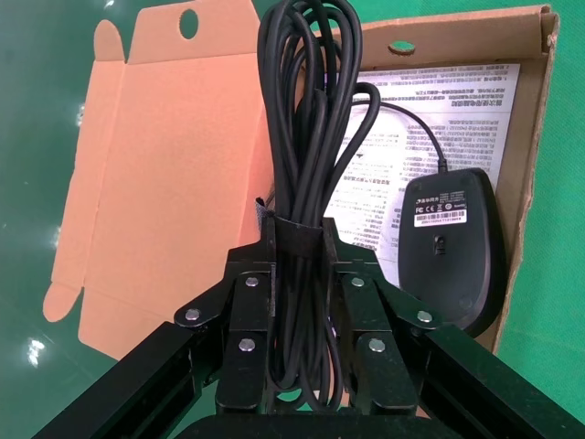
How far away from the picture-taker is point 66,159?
0.483 metres

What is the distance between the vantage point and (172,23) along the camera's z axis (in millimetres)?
363

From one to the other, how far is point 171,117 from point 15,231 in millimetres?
356

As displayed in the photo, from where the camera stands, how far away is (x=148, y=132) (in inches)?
14.47

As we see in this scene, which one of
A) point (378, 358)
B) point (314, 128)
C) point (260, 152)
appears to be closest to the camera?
point (378, 358)

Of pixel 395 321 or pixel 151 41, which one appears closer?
pixel 395 321

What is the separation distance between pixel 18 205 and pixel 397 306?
1.954 feet

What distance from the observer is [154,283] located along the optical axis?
34.6cm

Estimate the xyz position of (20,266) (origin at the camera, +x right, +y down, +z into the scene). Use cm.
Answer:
(-37.5, 6.5, 52.8)

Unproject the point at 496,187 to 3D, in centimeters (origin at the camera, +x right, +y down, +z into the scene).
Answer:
(12.5, -2.0, 24.9)

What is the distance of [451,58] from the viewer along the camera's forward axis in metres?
0.261

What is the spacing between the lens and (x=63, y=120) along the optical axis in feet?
1.620

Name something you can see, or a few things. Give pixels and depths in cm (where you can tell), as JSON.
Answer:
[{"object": "mouse", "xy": [447, 240], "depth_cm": 24.7}, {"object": "data cable", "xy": [305, 145]}]

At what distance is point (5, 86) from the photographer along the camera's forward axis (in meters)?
0.579

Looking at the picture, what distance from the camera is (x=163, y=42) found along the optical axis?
368mm

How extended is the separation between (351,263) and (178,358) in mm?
64

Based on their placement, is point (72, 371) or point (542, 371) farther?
point (72, 371)

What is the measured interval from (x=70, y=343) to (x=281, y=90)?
44.5cm
